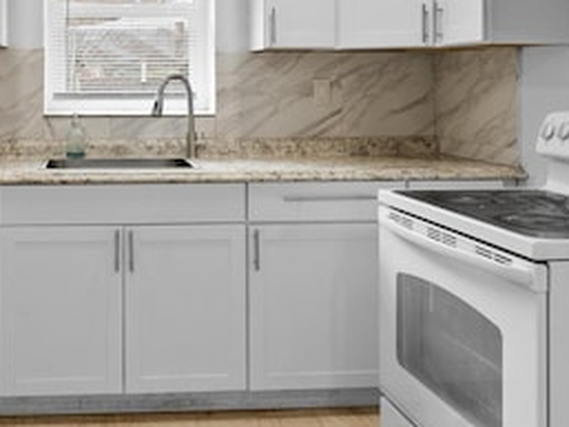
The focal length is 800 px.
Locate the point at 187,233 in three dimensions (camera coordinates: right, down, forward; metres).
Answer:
(-0.36, 0.07, 2.94)

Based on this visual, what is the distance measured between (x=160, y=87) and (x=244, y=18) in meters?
0.53

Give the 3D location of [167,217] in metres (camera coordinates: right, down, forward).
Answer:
(-0.43, 0.02, 2.91)

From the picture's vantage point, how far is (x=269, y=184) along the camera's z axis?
299 cm

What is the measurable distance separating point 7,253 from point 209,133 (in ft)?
3.98

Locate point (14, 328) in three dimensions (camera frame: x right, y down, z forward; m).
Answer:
(-0.97, 0.42, 2.80)

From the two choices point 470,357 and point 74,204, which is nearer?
point 470,357

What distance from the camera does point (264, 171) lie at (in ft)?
9.90

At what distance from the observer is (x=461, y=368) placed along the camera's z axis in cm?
219

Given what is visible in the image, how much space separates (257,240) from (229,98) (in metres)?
0.92

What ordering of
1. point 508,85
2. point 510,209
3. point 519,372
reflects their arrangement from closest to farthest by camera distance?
point 519,372 < point 510,209 < point 508,85

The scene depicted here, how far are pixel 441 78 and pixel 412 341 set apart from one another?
166 cm

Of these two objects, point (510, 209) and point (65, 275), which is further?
point (65, 275)

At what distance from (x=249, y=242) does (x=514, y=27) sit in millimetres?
1166

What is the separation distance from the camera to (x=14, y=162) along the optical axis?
10.8ft

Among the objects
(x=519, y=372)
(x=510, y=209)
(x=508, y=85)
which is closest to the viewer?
(x=519, y=372)

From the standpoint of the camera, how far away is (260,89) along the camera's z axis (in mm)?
3691

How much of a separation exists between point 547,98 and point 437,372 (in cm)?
122

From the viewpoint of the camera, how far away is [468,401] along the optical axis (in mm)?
2169

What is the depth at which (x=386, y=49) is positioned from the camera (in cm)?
355

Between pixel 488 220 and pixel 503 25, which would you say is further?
pixel 503 25

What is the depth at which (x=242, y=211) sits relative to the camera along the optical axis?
117 inches

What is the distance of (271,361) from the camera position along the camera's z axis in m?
3.07
